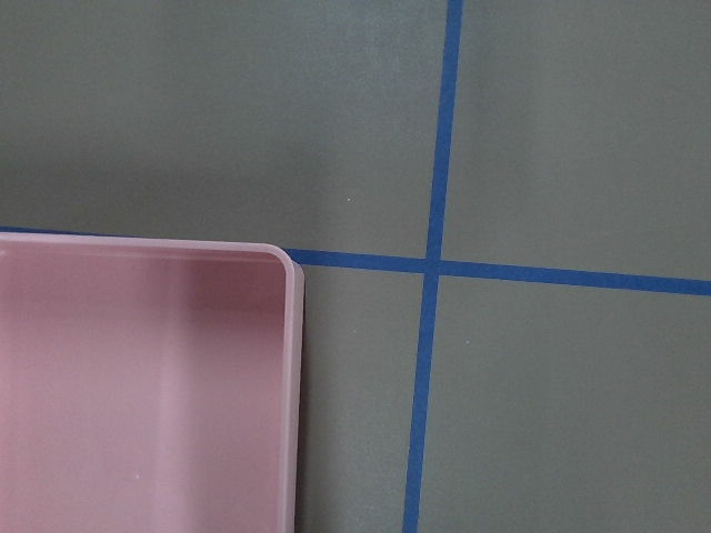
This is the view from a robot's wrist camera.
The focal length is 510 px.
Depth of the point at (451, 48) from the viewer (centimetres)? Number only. 34.6
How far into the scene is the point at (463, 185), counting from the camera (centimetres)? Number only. 34.9
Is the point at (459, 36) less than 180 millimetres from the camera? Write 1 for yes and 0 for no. 0
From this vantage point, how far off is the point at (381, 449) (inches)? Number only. 14.0
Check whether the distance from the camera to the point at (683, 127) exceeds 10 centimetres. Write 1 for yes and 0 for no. 1
